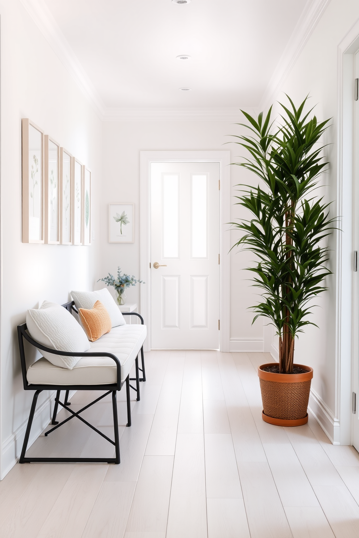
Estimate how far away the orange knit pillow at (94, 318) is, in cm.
318.8
